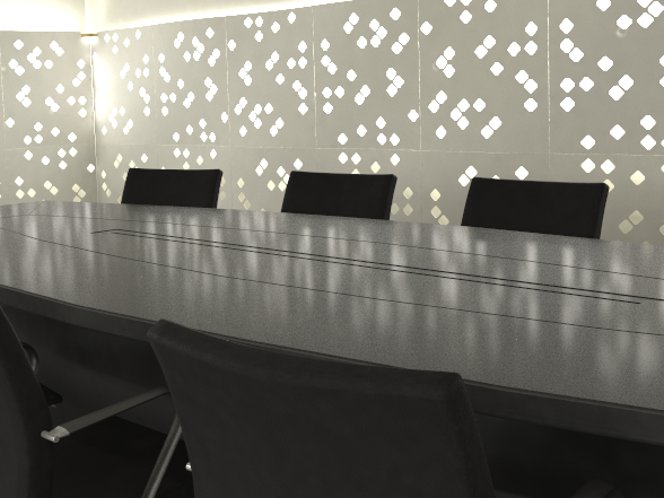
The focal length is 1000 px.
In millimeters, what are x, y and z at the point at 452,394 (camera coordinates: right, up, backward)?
(111, -135, -957)

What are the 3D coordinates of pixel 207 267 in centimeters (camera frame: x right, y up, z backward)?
(-27, -4, -214)

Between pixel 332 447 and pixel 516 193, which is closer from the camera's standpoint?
pixel 332 447

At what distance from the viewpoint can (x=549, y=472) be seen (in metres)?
1.57

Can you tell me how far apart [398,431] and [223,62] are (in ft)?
13.7

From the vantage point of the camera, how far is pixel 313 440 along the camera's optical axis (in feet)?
3.49

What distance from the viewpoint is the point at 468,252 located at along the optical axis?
226cm

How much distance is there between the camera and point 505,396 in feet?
4.14

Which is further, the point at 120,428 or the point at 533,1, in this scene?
the point at 533,1

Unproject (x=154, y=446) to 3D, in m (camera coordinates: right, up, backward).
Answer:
(-0.32, -0.36, -1.82)

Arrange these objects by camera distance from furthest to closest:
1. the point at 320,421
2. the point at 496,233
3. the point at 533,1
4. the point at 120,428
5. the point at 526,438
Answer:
the point at 533,1
the point at 496,233
the point at 120,428
the point at 526,438
the point at 320,421

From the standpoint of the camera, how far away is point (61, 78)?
5.60 metres

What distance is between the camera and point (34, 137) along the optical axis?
5.52 m

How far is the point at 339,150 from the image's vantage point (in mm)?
4560

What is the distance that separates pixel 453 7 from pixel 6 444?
304 cm

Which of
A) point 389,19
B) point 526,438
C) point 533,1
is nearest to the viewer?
point 526,438

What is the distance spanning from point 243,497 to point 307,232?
1.48 meters

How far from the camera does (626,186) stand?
3.67m

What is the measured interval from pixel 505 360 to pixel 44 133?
4661 millimetres

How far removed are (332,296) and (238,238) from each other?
770mm

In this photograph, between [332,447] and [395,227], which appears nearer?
[332,447]

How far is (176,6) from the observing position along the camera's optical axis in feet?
17.3

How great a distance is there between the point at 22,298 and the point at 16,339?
0.54m
